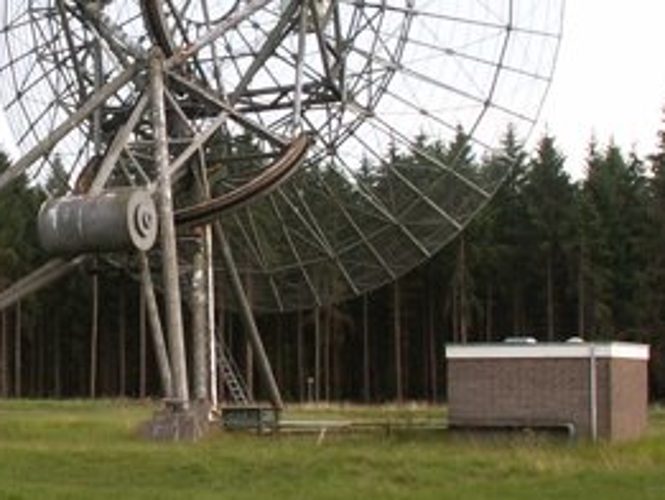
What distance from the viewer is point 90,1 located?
3979cm

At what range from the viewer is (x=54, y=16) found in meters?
40.6

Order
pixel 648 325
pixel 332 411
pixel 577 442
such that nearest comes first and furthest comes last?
1. pixel 577 442
2. pixel 332 411
3. pixel 648 325

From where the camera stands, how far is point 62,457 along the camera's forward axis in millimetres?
29356

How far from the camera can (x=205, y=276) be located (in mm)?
39693

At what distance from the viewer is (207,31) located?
39362 mm

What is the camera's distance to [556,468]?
2852 cm

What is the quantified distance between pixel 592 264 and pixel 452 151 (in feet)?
131

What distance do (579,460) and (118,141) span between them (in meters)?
13.5

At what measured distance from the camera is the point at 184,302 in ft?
138

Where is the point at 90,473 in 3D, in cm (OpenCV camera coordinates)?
(-376, 346, 2732)

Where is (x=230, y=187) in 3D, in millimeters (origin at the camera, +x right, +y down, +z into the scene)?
(-2357, -1443, 40568)

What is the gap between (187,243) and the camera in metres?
40.4

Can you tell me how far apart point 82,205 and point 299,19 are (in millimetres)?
6481

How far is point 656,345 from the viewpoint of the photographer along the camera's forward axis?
78.5 metres

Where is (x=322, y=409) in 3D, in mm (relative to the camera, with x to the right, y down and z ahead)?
(-347, 5122, 57121)

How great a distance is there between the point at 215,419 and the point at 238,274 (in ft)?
21.8

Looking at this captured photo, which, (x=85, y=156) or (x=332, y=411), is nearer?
(x=85, y=156)

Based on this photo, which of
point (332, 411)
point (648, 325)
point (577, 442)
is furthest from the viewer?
point (648, 325)

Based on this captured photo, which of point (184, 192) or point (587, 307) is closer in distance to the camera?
point (184, 192)

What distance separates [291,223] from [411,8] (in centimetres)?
595

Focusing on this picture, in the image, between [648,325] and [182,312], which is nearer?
[182,312]

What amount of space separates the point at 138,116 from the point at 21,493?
59.1 ft
